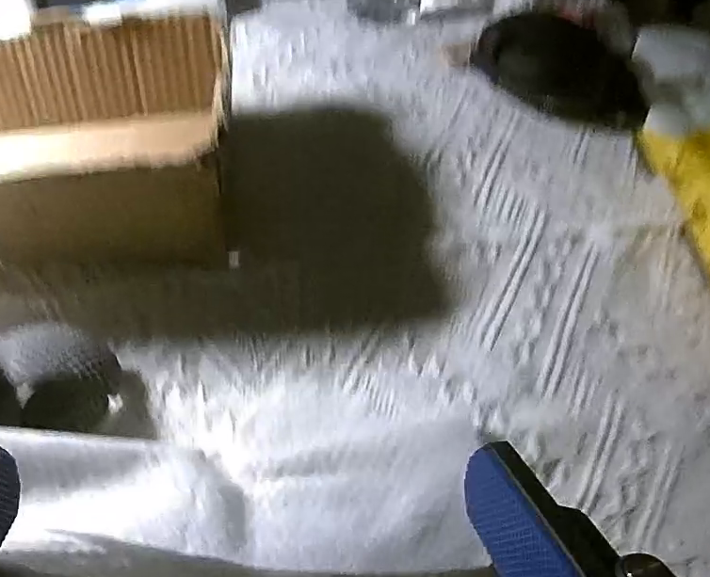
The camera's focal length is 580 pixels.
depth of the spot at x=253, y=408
22 cm
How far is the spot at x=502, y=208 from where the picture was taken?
29 cm
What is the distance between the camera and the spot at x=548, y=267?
27 cm
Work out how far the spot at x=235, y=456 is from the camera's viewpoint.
20 cm
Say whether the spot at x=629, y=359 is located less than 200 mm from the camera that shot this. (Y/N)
N
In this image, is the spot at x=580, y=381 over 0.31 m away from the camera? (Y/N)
N
